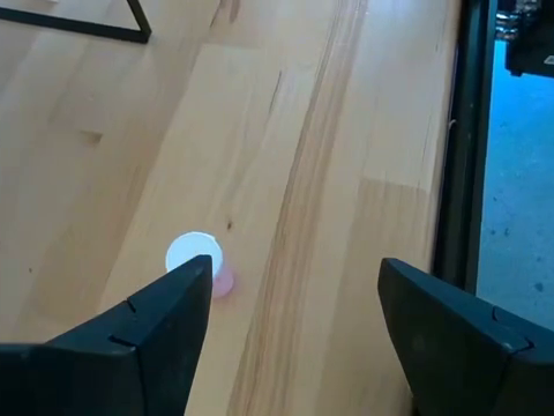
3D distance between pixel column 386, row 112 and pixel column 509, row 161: 1093 millimetres
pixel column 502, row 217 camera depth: 1094 millimetres
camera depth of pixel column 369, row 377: 208 millimetres
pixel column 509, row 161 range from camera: 1160 millimetres
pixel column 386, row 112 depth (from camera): 270 millimetres
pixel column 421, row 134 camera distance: 264 millimetres
